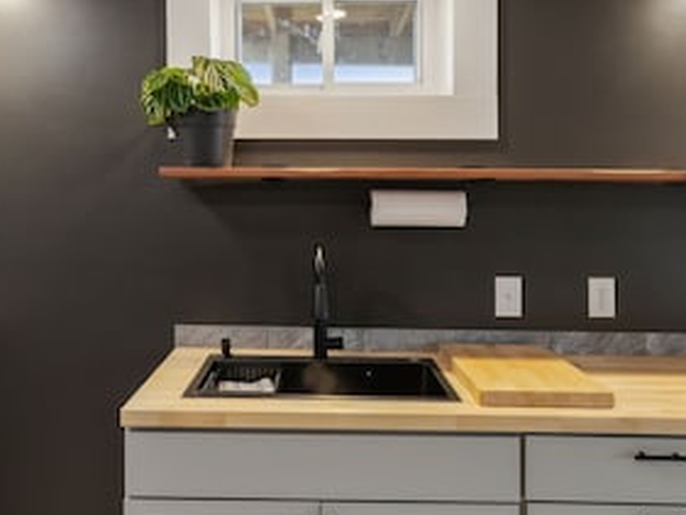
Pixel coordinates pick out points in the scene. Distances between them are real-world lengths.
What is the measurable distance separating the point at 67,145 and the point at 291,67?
2.35 feet

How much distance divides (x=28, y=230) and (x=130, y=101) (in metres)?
0.49

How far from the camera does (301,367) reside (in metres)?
2.18

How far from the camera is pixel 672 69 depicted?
2.30 meters

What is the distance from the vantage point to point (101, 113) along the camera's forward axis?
7.41 ft

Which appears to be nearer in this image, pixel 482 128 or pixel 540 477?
pixel 540 477

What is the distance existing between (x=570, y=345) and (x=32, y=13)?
1.84 meters

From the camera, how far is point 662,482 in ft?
5.40

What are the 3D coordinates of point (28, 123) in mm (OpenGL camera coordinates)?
(-931, 397, -2251)

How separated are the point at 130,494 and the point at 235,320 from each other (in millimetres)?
753

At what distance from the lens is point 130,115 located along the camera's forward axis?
2.26 m

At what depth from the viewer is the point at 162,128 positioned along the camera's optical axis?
2.28 metres

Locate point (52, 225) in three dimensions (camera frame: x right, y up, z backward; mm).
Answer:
(-861, 95, -2264)

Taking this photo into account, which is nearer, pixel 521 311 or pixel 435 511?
pixel 435 511

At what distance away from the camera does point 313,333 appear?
2227mm

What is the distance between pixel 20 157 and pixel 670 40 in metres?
1.92

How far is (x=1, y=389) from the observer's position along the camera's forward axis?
2281mm

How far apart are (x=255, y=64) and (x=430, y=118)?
58 cm

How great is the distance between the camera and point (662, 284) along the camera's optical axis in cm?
232

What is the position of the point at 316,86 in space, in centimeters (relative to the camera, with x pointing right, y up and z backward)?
(-9, 52, -239)

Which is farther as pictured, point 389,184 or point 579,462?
point 389,184
